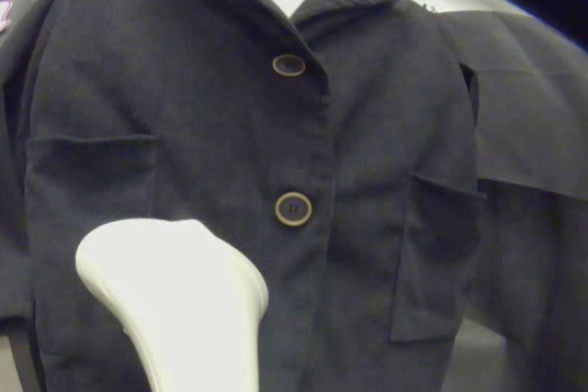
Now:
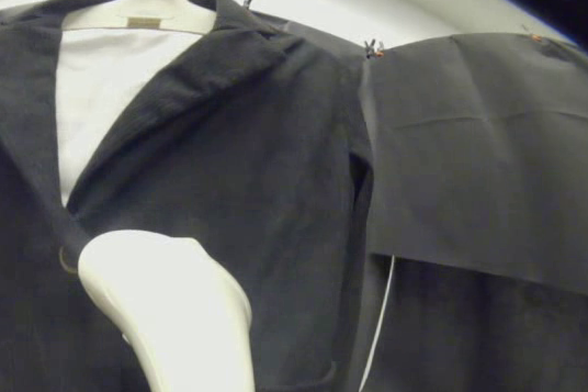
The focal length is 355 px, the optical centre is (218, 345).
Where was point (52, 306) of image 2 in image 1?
[282, 100]
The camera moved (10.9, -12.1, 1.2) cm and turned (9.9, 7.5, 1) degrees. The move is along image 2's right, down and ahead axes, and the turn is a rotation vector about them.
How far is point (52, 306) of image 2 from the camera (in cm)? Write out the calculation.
In image 1: (282, 100)
Lens distortion: too large to triangulate
Depth ≈ 18.7 cm
